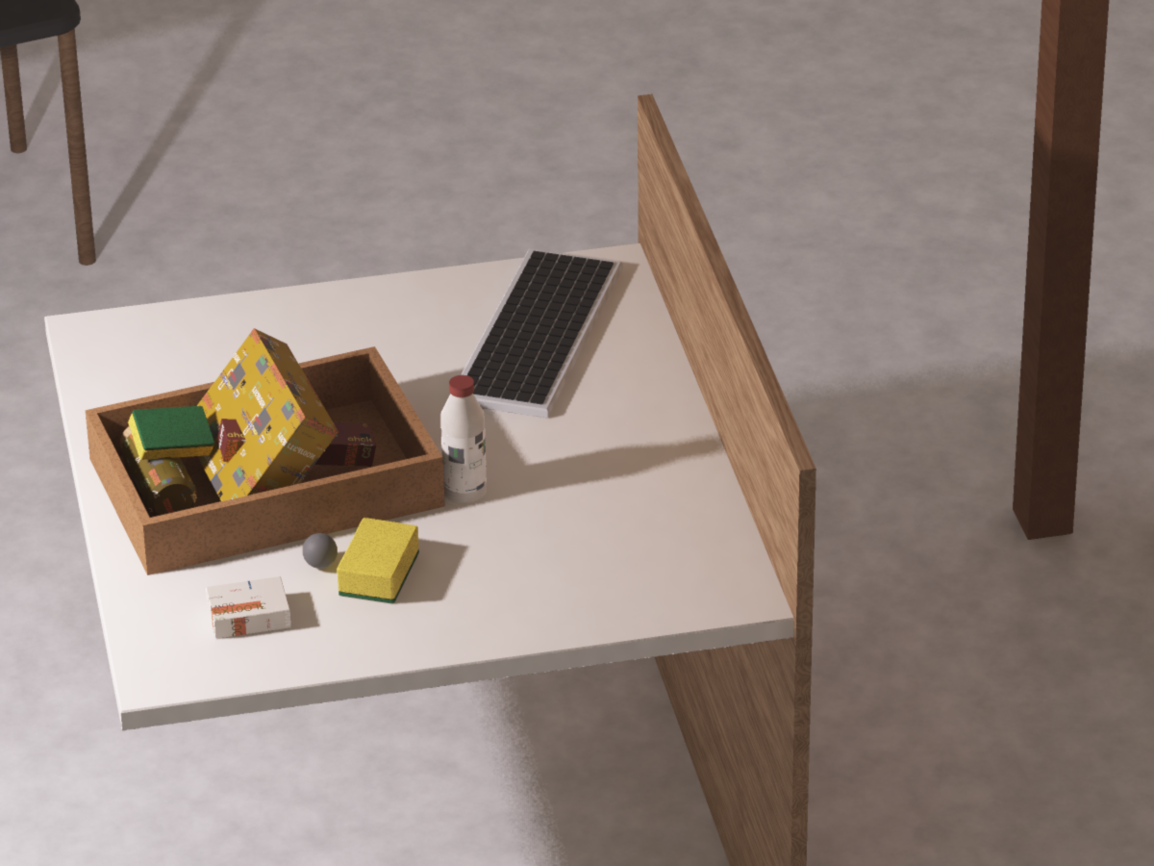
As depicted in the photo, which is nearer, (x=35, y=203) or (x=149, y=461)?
(x=149, y=461)

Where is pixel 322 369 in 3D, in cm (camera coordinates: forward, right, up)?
(537.2, -32.1, 8.1)

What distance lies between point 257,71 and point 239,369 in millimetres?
2188

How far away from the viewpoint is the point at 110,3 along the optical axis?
7.587 meters

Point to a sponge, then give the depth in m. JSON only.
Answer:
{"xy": [378, 560], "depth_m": 5.084}

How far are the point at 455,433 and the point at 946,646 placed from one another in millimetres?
1130

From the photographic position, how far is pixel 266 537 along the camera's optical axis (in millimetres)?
5167

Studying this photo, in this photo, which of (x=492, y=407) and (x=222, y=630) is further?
(x=492, y=407)

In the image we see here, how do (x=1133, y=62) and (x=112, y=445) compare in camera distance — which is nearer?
(x=112, y=445)

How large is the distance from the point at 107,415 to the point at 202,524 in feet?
0.830

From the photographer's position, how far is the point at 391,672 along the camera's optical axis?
4975 mm

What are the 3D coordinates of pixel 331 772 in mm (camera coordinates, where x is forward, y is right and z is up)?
(5832, -337, -464)

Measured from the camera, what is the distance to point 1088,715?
5.913m

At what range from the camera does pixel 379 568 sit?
507.2cm

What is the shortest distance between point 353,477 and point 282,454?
92mm

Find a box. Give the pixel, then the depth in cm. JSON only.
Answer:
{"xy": [264, 420], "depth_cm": 518.6}

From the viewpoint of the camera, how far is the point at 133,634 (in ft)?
16.532

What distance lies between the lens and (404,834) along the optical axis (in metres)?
5.723

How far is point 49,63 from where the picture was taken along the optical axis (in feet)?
24.335
